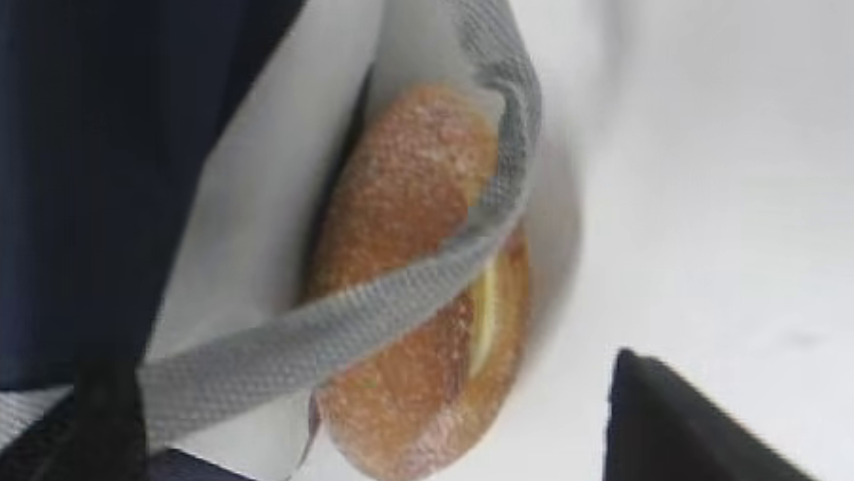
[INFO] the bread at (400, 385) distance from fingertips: 5 inches.
